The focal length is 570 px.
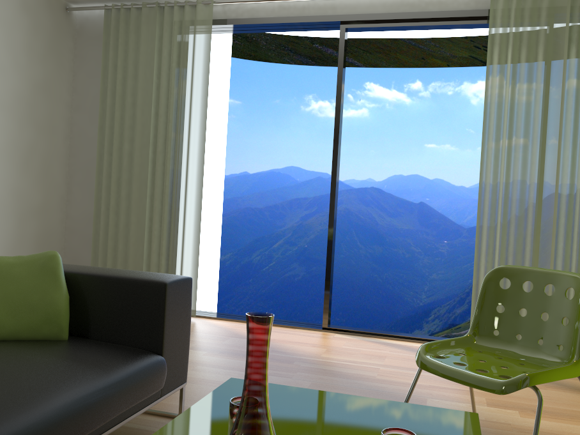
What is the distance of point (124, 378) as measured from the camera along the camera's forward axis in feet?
6.37

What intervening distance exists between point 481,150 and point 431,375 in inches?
64.9

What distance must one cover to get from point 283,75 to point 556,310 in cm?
905

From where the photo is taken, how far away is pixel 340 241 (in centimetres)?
1060

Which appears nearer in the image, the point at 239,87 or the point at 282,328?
the point at 282,328

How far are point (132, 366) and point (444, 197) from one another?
888 centimetres

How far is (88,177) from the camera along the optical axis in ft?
16.5

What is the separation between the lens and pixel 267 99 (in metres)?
10.6

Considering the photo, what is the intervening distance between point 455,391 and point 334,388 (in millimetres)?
675

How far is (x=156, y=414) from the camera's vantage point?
8.14ft

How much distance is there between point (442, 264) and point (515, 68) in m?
6.60

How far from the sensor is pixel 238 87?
10.4m

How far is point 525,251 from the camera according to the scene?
3.95 m

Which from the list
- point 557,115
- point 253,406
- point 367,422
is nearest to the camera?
point 253,406

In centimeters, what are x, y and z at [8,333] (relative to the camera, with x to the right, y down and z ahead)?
(-106, 44, 213)

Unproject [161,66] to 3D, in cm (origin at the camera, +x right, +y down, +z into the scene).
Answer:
(-106, -124, 468)

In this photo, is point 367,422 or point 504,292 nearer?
point 367,422

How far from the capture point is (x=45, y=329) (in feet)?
7.14

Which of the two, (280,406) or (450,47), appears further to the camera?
(450,47)

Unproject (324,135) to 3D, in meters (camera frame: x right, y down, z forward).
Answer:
(0.65, -1.53, 10.63)

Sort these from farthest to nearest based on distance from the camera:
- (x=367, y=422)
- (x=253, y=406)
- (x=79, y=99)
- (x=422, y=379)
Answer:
(x=79, y=99)
(x=422, y=379)
(x=367, y=422)
(x=253, y=406)

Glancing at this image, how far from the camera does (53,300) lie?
2195 mm

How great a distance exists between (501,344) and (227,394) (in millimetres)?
1180
